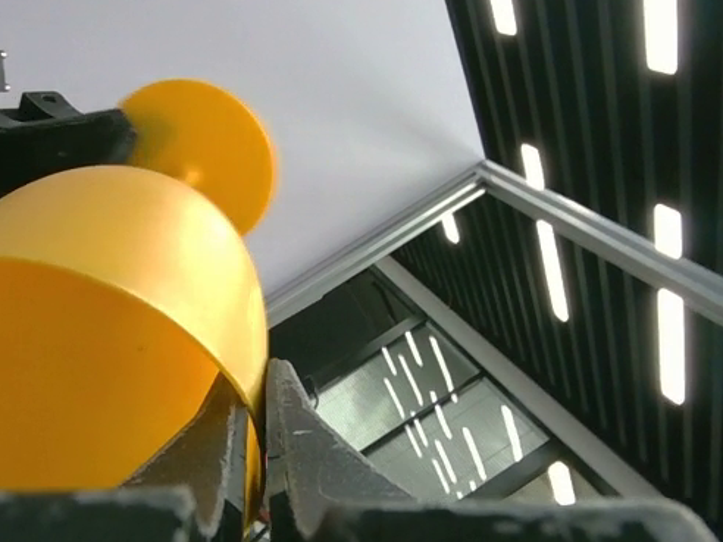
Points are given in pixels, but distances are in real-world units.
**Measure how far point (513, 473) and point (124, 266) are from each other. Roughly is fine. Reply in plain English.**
Taking depth into account, point (513, 473) and point (124, 266) are 4.4 meters apart.

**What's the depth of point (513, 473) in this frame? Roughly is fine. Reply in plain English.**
Seen from the camera, point (513, 473) lies at a depth of 4.2 meters.

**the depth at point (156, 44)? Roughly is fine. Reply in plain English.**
The z-distance from the camera to point (156, 44) is 0.7 meters.

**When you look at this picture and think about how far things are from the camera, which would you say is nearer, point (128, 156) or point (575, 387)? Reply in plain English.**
Of point (128, 156) and point (575, 387), the shallower in depth is point (128, 156).

